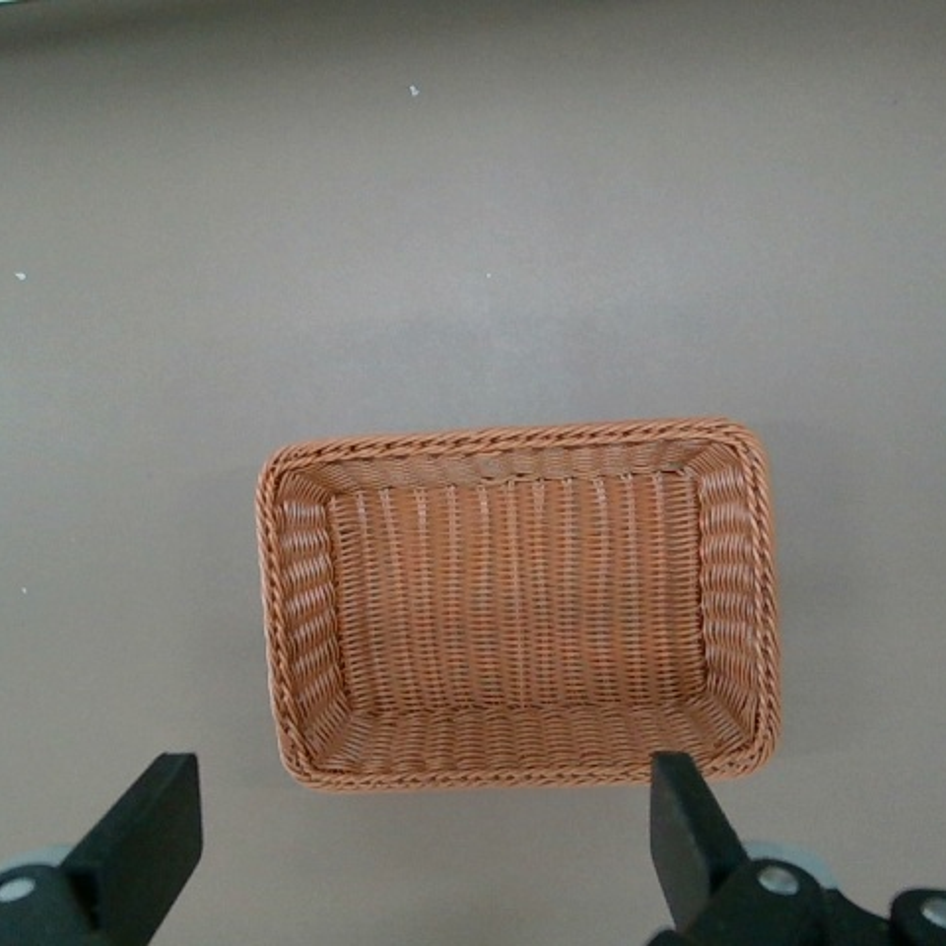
Q1. Which way is the brown basket at (511, 606) from the fingertips, left or right, and how far?
A1. 3.7 cm to the right

Q2. How far forward, along the gripper's axis, is the brown basket at (511, 606) from the tips of the jaws?
A2. 40.9 cm

